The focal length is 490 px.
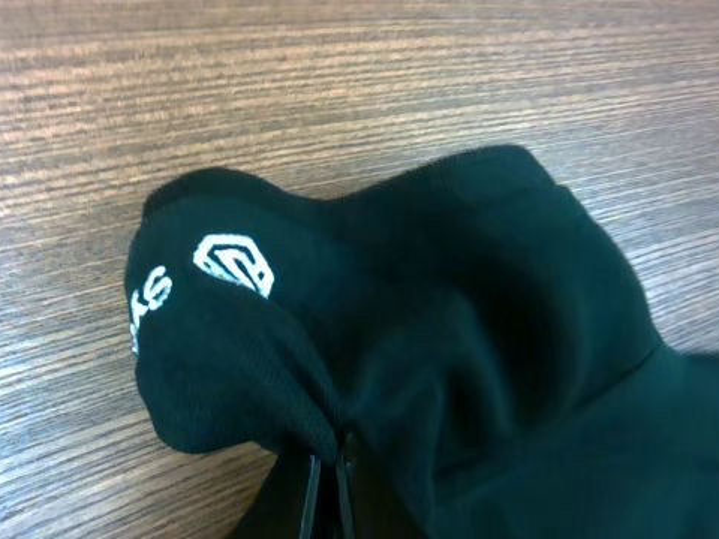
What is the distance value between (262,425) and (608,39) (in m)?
0.208

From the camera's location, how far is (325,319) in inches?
5.40

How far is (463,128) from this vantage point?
0.564 feet

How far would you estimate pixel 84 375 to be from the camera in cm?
11.6

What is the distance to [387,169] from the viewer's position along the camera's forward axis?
0.157m

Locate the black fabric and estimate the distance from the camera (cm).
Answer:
(453, 345), 14.6 cm

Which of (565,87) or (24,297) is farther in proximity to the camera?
(565,87)

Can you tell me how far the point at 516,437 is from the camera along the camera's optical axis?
0.155 metres

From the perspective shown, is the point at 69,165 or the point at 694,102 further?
the point at 694,102

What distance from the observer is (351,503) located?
6.3 cm

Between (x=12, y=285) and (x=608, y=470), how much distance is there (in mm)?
187

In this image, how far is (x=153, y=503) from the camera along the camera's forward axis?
0.118 metres

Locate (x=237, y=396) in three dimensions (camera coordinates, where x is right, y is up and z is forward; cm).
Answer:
(-2.8, -2.9, 11.0)

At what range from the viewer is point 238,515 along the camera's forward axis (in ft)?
0.412

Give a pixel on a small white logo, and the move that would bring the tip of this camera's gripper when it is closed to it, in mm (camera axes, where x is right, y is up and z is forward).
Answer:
(237, 268), offset (-26, 34, 30)

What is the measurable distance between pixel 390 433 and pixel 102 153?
0.109 m

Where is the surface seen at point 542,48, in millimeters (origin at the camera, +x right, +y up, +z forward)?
(71, 86, 192)

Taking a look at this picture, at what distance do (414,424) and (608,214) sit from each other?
0.118 m

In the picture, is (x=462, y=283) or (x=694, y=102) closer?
(x=462, y=283)
